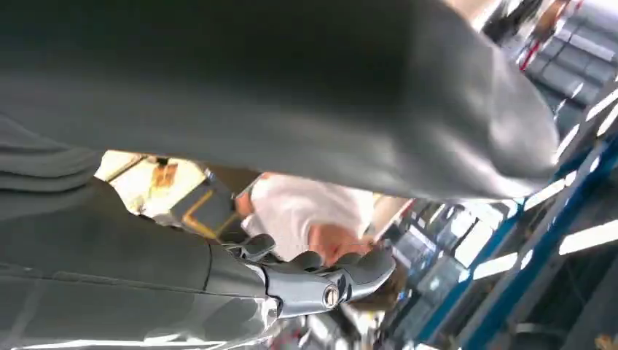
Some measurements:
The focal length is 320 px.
Seen from the camera, the surface at (144,168) lies at a depth of 58.7 cm.
Seen from the camera, the surface at (167,182) lies at a depth of 65.6 cm.
The surface at (167,182) and the surface at (144,168) sit about 7.5 cm from each other.
